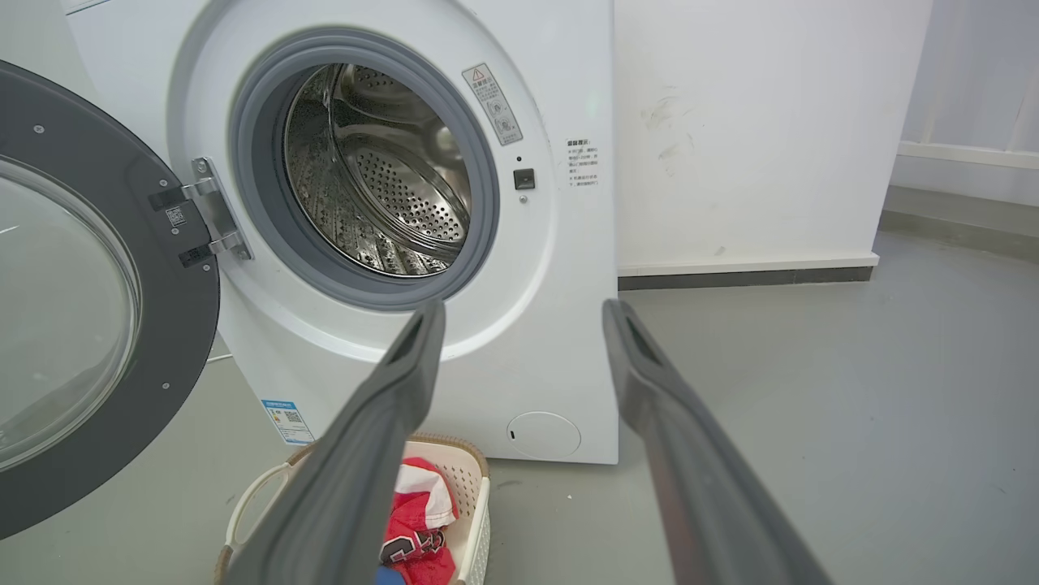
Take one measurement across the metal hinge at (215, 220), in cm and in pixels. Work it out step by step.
Physical span ~ 11.5 cm
Edges: (191, 166), (229, 250)
Apparent span = sqrt((229 - 191)**2 + (250 - 166)**2) = 92 px
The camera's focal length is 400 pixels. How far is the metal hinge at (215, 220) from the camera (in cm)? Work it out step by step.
Depth = focal length * physical span / apparent span = 400 * 11.5 / 92 = 50.0 cm
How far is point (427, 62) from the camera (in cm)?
40.9
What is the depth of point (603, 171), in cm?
41.1
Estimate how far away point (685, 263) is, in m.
1.092
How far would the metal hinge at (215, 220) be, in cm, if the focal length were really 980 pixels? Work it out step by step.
Depth = focal length * physical span / apparent span = 980 * 11.5 / 92 = 122.5 cm
